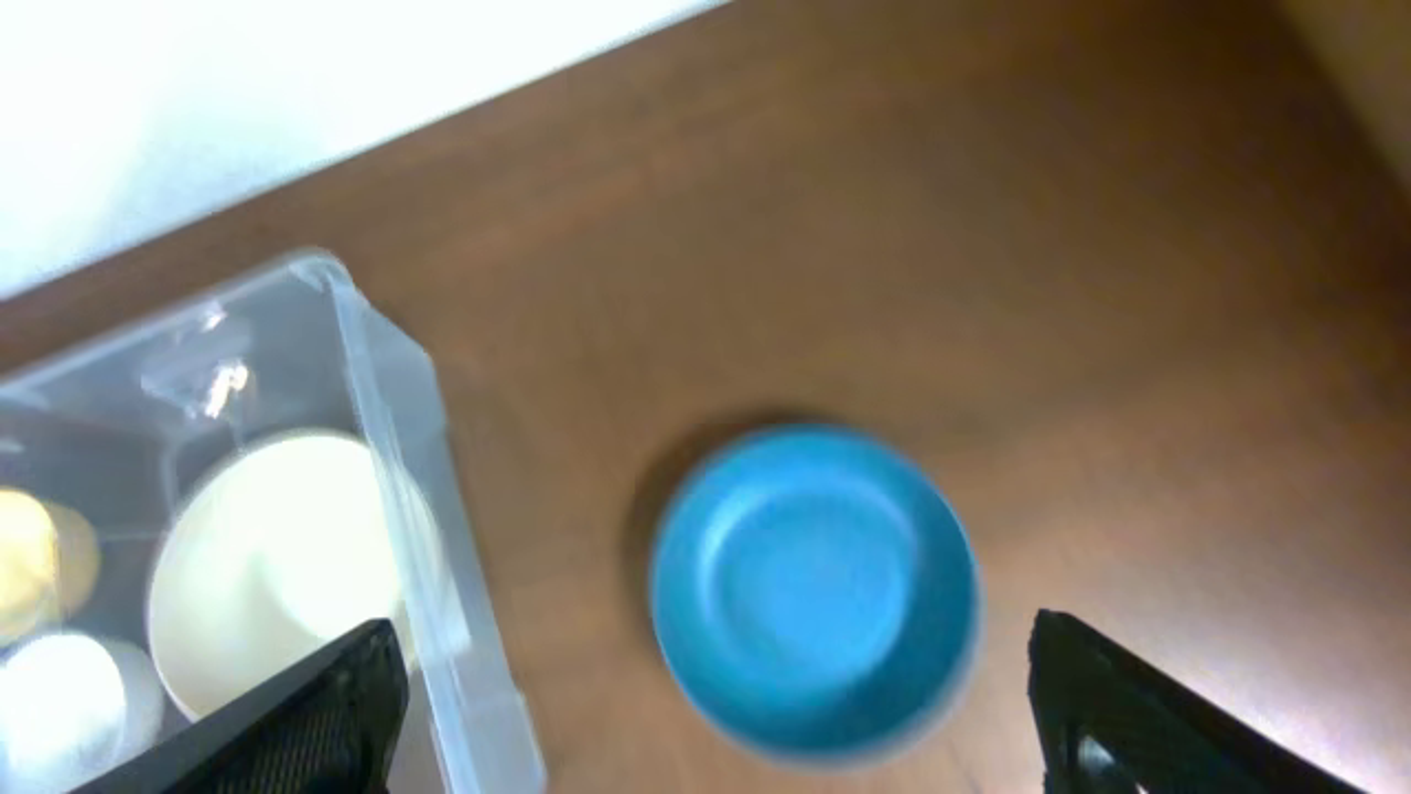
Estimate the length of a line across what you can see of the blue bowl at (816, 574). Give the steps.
Actual span ≈ 21.0 cm
Opposite edges: (651, 594), (979, 594)
Span in pixels = 979 - 651 = 328 px
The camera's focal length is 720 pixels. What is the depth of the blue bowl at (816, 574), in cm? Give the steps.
Depth = focal length * actual span / span in pixels = 720 * 21.0 / 328 = 46.1 cm
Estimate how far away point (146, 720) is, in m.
0.521
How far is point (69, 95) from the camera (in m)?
0.491
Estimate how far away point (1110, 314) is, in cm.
50.2
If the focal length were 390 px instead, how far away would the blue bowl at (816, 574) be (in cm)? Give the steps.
Depth = focal length * actual span / span in pixels = 390 * 21.0 / 328 = 25.0 cm
